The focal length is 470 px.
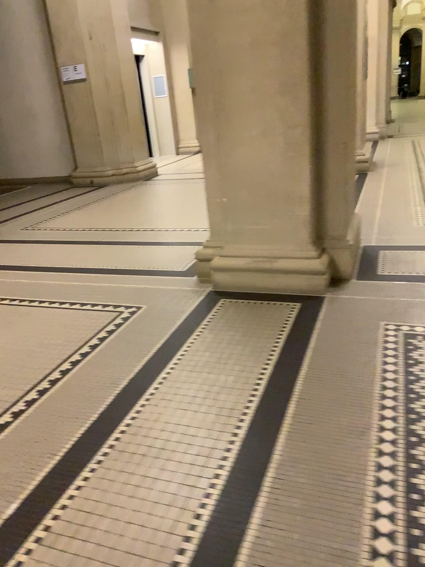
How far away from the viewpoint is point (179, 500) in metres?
1.41

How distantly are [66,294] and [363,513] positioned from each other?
2.37 meters

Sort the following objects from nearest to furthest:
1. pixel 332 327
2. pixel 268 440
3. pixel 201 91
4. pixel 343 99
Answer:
pixel 268 440, pixel 332 327, pixel 343 99, pixel 201 91

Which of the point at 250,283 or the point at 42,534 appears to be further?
the point at 250,283

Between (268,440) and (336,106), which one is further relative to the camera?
(336,106)

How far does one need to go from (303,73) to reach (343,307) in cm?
127

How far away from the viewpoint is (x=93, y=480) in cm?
152

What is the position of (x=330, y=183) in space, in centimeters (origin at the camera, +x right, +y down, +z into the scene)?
(69, -54, 273)

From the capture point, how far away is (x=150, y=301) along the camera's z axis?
2902 millimetres

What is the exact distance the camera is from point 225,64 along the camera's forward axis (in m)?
2.55

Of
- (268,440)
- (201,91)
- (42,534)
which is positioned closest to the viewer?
(42,534)

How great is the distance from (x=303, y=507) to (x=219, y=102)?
212 centimetres

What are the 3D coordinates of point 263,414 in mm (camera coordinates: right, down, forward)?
(194, 513, 1763)

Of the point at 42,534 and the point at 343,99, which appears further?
the point at 343,99

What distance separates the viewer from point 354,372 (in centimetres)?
196

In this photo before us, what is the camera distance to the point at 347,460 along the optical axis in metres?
1.50

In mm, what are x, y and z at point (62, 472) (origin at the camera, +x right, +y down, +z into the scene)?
(-503, 653, 1582)

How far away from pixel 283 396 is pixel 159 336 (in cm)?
84

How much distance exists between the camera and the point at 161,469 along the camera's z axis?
5.07ft

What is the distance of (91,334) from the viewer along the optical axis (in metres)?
2.54

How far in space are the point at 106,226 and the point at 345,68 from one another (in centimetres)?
300

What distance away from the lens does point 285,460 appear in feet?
4.99

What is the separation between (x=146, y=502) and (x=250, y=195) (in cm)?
184
